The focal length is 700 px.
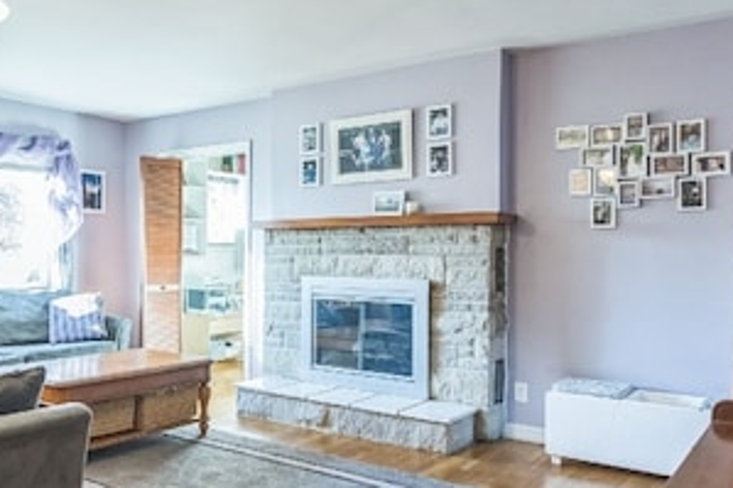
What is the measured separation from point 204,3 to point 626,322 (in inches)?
123

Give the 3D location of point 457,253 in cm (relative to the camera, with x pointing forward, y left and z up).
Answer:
(491, -54, -7)

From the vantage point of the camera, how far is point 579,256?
4820mm

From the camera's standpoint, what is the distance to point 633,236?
468cm

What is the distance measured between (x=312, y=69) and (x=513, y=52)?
133cm

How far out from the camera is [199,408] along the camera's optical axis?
14.6 ft

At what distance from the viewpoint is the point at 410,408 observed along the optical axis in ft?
15.7

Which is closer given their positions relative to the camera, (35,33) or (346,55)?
(35,33)

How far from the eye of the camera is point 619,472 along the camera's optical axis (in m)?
4.39

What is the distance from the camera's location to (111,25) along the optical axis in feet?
12.5

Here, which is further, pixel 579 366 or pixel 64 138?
pixel 64 138

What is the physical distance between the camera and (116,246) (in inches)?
260

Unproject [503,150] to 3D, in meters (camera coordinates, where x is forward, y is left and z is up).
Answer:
(4.90, -0.82, 0.60)

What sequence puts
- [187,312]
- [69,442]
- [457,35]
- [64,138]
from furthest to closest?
[187,312]
[64,138]
[457,35]
[69,442]

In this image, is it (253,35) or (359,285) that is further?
(359,285)

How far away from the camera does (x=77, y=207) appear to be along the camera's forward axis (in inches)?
236

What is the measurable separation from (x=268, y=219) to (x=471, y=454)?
2416 millimetres

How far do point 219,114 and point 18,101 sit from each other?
1.79 metres

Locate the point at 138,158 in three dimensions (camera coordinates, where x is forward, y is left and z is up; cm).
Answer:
(664, 227, 86)

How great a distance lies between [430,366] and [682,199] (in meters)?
1.78

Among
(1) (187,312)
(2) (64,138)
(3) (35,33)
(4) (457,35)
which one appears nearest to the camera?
(3) (35,33)

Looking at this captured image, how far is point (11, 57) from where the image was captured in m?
4.31

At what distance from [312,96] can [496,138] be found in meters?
1.47
